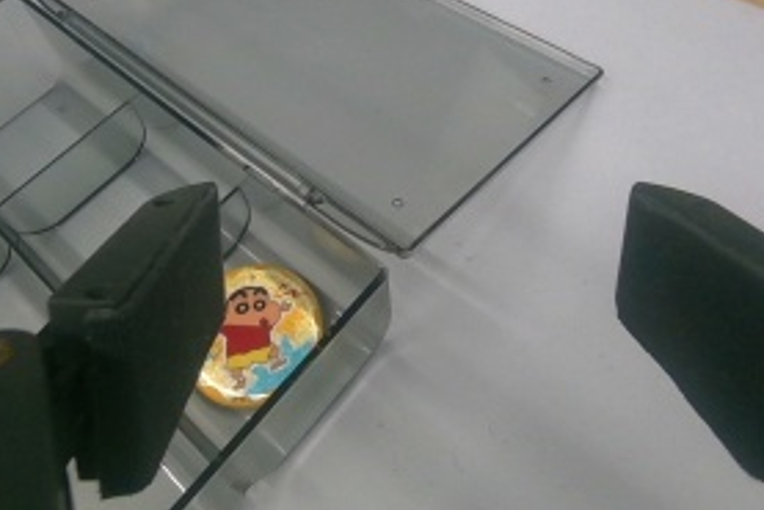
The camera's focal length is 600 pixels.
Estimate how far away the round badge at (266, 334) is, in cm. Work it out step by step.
Real size ≈ 4.1 cm
Opposite edges: (248, 405), (284, 269)
Size in the image = sqrt((284 - 248)^2 + (405 - 269)^2) = 141 px
Distance from the camera = focal length * real size / size in the image = 600 * 4.1 / 141 = 17.4 cm
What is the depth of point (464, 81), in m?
0.235
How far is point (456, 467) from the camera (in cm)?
16.4
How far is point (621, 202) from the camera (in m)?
0.202
